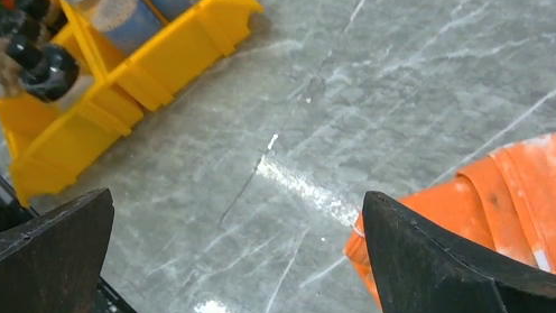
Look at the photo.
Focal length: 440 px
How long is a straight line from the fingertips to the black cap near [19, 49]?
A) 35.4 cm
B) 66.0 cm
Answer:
A
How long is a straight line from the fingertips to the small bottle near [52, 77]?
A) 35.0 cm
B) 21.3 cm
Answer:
A
